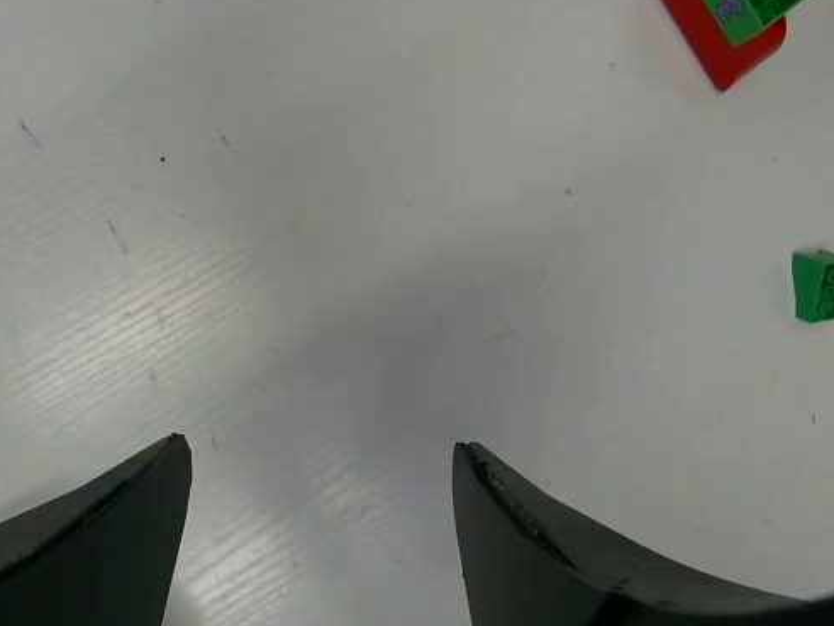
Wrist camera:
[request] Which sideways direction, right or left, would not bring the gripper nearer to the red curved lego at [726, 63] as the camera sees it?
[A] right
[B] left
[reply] B
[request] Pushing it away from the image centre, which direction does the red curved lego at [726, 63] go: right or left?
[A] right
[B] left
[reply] A
